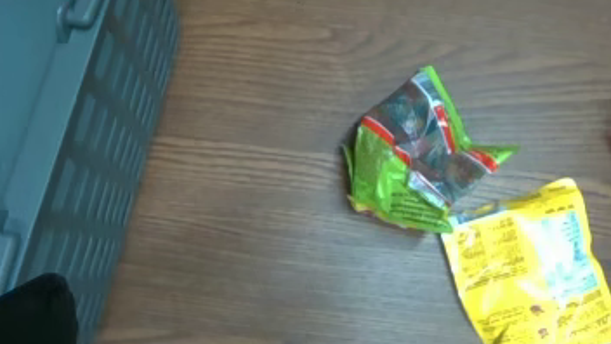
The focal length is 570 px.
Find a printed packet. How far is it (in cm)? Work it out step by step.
Location: (547, 322)
Edge pixels: (472, 324), (603, 278)
Span in pixels = √((603 - 472)² + (324 - 278)²) = 139 px
True span ≈ 12.4 cm
Depth = focal length × true span / span in pixels = 570 × 12.4 / 139 = 50.8 cm
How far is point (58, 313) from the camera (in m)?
0.09
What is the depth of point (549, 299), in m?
0.48
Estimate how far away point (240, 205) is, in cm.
49.8
